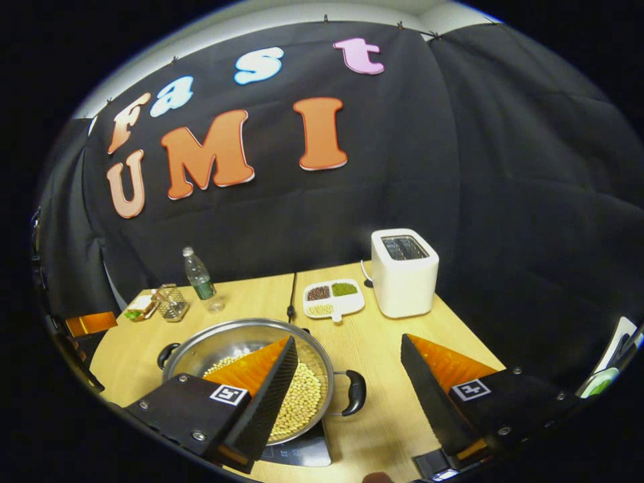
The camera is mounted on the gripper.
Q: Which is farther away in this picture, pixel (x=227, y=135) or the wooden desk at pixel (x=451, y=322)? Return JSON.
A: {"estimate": "pixel (x=227, y=135)"}
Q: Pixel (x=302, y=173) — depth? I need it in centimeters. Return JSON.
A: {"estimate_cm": 69.6}
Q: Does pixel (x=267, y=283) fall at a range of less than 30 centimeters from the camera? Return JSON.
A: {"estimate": false}
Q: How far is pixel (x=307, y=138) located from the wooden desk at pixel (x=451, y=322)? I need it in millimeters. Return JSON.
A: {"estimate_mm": 739}
